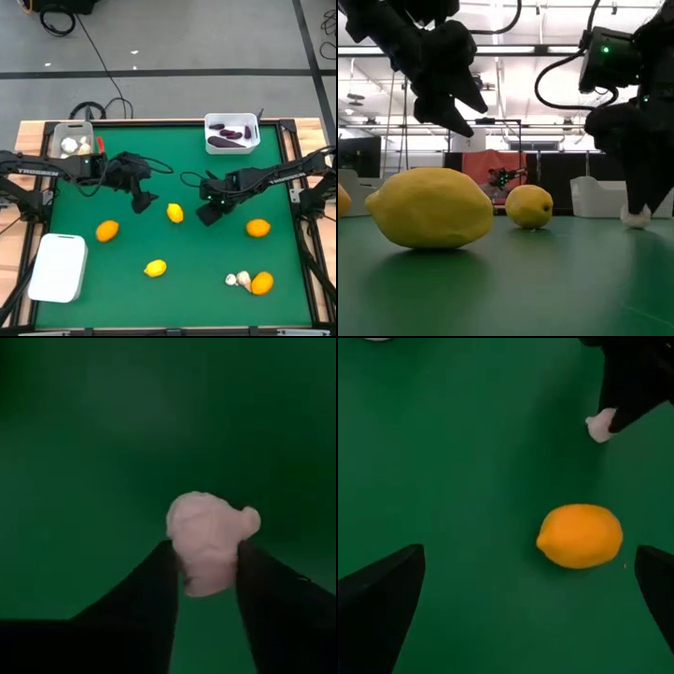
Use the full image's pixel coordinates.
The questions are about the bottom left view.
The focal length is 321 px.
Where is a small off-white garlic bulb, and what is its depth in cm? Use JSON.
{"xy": [207, 533], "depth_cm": 10.6}
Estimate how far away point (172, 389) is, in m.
0.114
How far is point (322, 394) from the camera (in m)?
0.103
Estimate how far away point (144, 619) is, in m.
0.057
